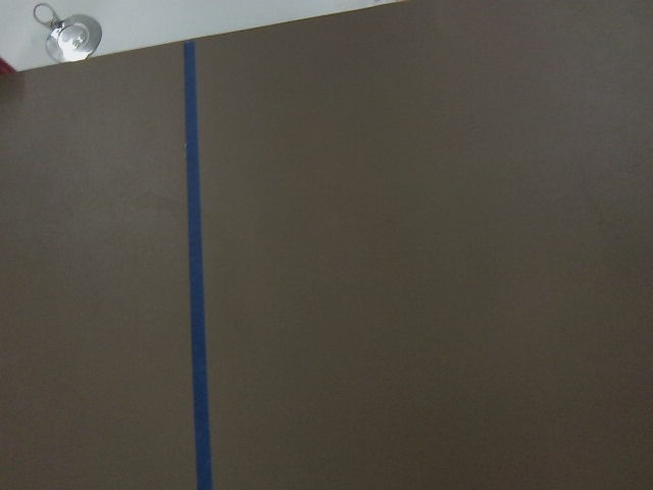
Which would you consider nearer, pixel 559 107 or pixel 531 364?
pixel 531 364

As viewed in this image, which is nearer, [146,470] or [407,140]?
[146,470]

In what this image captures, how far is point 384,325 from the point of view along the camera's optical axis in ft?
1.007

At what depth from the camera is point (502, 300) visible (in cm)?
30.2

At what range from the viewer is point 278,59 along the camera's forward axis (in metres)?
0.373

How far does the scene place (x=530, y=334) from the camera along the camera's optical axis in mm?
294

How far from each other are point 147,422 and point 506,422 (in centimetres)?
22.6

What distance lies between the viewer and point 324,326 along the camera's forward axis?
311 millimetres

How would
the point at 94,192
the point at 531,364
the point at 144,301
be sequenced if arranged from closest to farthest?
1. the point at 531,364
2. the point at 144,301
3. the point at 94,192

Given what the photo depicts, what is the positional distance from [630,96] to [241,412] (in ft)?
1.118

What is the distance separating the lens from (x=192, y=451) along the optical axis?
300mm

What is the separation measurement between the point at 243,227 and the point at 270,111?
9.3cm

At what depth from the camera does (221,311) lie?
1.058 ft

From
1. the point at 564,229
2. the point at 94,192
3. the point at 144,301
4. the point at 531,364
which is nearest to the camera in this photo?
the point at 531,364

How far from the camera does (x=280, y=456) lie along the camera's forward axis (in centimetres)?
29.3

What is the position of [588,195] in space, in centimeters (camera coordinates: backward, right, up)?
(-31.3, 17.3, 3.4)

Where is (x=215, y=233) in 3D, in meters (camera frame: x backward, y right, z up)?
(-0.339, -0.079, 0.010)

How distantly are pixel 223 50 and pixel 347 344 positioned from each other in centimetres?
25.3

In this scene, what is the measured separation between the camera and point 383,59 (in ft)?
1.184

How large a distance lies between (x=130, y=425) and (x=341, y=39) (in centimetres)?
31.8

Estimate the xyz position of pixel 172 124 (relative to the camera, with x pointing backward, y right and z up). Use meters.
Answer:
(-0.369, -0.120, 0.096)

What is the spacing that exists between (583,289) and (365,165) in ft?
0.536
